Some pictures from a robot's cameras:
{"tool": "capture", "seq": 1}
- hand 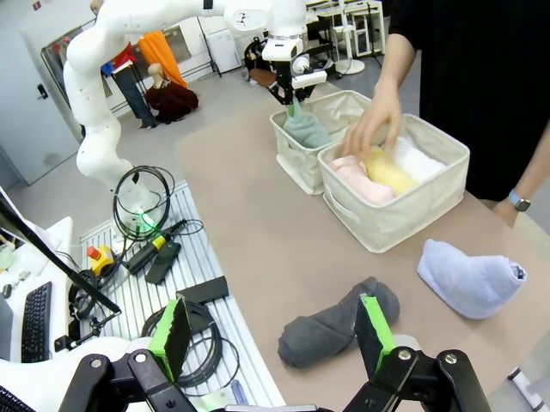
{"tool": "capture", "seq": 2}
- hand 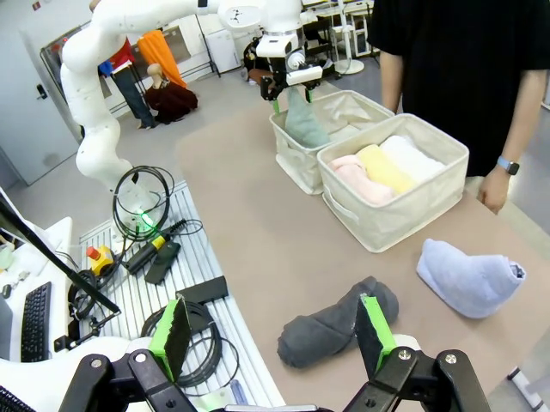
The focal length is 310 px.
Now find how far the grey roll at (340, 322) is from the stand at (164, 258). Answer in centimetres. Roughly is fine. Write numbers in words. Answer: sixty-four centimetres
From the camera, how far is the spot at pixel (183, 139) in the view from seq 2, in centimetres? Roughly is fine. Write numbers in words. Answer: one hundred thirteen centimetres
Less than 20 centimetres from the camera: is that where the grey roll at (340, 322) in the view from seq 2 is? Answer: no
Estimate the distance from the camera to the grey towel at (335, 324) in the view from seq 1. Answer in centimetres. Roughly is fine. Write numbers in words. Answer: forty-six centimetres
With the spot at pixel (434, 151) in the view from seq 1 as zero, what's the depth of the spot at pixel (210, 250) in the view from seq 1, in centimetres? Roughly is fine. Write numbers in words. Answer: twenty-five centimetres
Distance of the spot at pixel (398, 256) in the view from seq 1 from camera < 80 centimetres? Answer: yes
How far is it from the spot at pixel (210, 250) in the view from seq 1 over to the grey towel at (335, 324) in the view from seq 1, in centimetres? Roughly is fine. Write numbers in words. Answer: fifty-four centimetres
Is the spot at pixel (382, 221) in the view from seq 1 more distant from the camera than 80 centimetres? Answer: no
